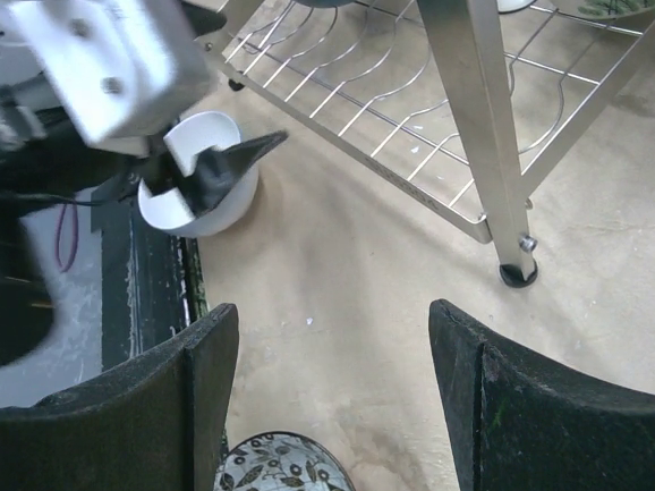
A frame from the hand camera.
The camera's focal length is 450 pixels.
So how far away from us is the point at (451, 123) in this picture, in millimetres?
~362 millimetres

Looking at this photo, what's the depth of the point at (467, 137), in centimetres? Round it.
~17 centimetres

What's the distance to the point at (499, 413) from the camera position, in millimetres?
~84 millimetres

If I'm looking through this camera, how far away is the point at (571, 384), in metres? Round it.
~0.08 metres

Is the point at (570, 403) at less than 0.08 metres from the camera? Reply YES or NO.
YES

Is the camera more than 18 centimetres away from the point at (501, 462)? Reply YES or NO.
NO

